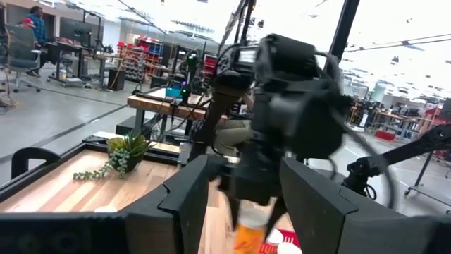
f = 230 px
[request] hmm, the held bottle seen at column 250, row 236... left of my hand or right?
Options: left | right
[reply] right
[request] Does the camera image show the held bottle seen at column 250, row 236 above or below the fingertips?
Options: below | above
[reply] below
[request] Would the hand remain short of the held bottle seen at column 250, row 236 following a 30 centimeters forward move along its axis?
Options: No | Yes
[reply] No
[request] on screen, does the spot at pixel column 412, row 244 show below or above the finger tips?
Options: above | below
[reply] below
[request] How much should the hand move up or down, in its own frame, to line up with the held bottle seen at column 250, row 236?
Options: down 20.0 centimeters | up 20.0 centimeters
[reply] down 20.0 centimeters
